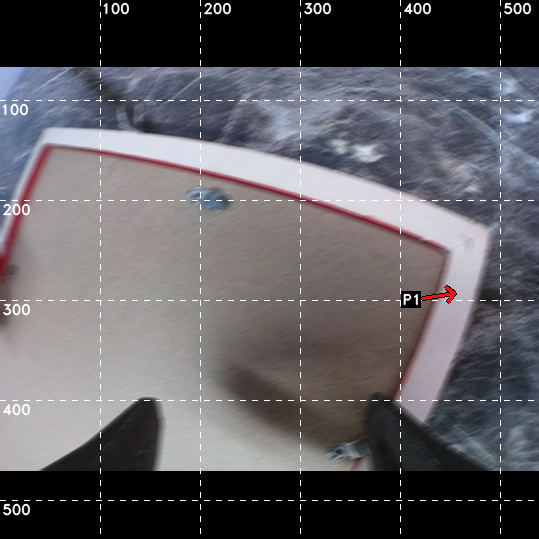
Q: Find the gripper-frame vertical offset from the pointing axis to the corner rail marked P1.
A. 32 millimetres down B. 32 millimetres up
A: B
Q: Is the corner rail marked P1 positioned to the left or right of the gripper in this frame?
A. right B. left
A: A
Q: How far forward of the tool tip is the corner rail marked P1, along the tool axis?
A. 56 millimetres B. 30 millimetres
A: B
